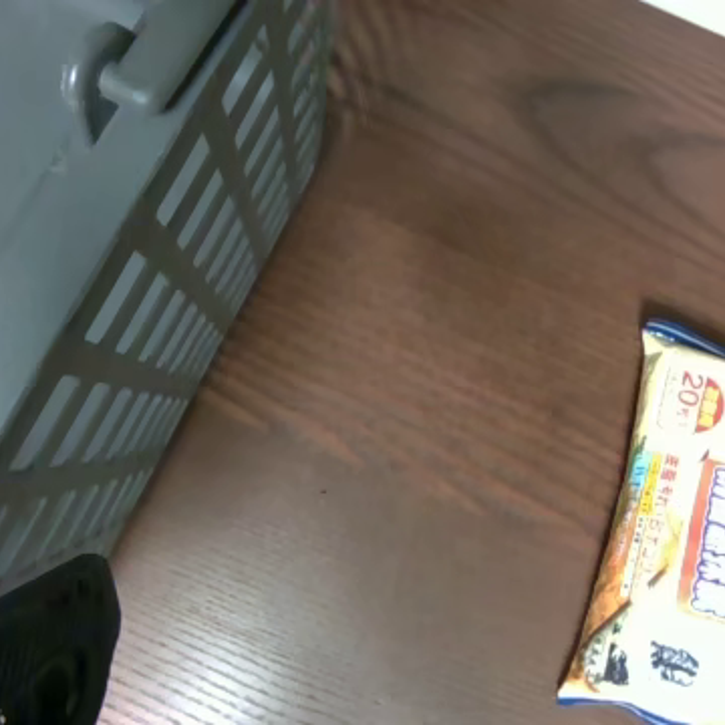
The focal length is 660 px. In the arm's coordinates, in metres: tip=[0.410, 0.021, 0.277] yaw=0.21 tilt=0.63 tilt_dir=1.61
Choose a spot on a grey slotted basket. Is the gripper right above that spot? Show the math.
Grey slotted basket: at (53, 494)
Where the gripper would land: (366, 504)
Gap right in the image ≈ -0.098 m
Gap up in the image ≈ 0.010 m
Image right, in the arm's axes = (cos(yaw), sin(yaw)) = (cos(0.21), sin(0.21)) = (0.978, 0.208)
Image up, in the arm's axes = (-sin(yaw), cos(yaw)) = (-0.208, 0.978)
Move = gap right × image right + gap up × image up = -0.098 × (0.978, 0.208) + 0.010 × (-0.208, 0.978) = (-0.098, -0.011) m
New position = tip + move = (0.410, 0.021) + (-0.098, -0.011) = (0.312, 0.010) m
Length of the move = √((-0.098)² + (-0.011)²) = 0.099 m
Lined up (within 0.02 m)? 0.099 ≥ 0.02, so no
